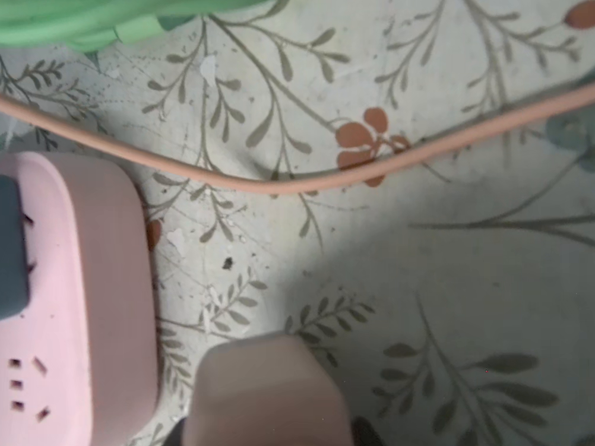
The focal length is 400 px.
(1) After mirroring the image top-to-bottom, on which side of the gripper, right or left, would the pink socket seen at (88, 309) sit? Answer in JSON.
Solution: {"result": "left"}
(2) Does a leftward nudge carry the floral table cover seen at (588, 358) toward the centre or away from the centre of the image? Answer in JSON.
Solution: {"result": "toward the centre"}
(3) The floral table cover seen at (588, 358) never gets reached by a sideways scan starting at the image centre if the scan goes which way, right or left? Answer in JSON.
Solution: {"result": "left"}
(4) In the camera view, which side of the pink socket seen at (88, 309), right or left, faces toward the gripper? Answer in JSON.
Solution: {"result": "right"}
